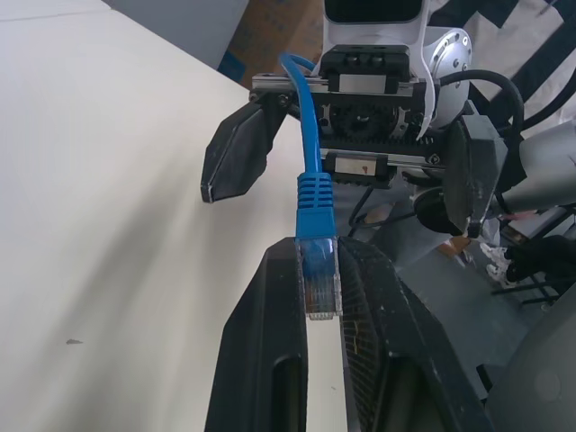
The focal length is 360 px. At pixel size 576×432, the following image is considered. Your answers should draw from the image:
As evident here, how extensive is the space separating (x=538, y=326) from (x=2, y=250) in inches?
16.47

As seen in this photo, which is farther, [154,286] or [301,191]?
[154,286]

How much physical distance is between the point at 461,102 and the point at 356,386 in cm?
18.9

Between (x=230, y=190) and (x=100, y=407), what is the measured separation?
0.399 feet

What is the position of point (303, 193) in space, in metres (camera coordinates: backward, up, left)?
(-0.104, 0.007, -0.005)

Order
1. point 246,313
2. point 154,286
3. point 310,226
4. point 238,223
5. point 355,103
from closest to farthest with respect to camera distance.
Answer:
point 246,313 < point 310,226 < point 355,103 < point 154,286 < point 238,223

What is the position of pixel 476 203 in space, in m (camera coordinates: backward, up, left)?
(-0.114, 0.004, -0.061)

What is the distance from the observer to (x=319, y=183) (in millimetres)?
105

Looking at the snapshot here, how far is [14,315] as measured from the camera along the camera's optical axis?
0.559ft

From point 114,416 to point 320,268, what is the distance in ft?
0.462

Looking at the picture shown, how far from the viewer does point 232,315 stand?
6.8 cm

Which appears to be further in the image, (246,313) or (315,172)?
(315,172)

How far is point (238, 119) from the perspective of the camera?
0.142 m

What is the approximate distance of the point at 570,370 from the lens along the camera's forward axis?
0.270 m

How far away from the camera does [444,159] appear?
16.1cm

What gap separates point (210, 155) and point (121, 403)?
130 mm

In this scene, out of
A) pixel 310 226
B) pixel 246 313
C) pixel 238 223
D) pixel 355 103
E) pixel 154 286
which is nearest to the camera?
pixel 246 313

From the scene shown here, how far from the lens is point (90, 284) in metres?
0.203

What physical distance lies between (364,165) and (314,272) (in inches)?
3.66

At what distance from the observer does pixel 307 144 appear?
11.4cm

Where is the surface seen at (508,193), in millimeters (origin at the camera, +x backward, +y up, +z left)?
(-283, 19, -177)

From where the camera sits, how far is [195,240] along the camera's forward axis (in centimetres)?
27.5

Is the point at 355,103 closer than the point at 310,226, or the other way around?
the point at 310,226
